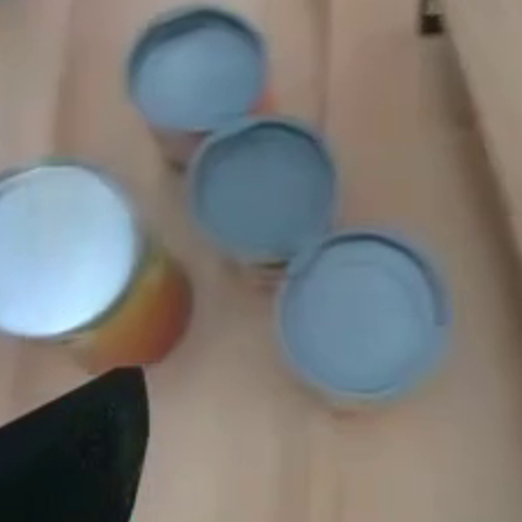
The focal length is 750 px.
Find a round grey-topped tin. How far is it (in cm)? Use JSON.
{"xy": [364, 311], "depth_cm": 27.9}
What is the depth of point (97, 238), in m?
0.27
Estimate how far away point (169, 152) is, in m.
0.35
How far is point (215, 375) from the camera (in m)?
0.35
